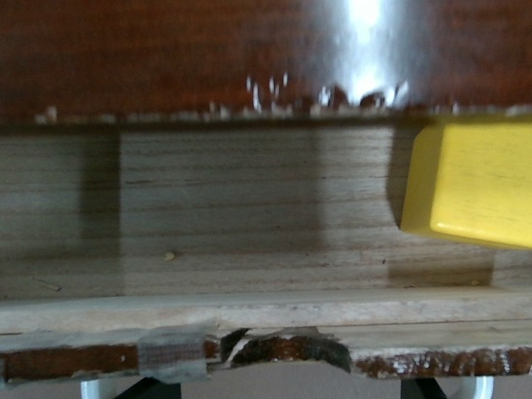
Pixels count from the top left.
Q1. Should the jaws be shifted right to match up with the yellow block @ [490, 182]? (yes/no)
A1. yes

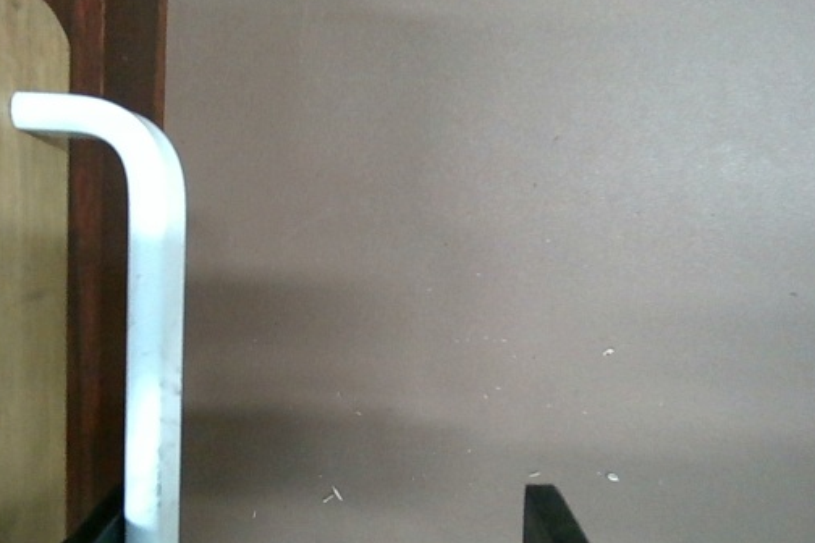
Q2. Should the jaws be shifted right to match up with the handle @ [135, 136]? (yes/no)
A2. no

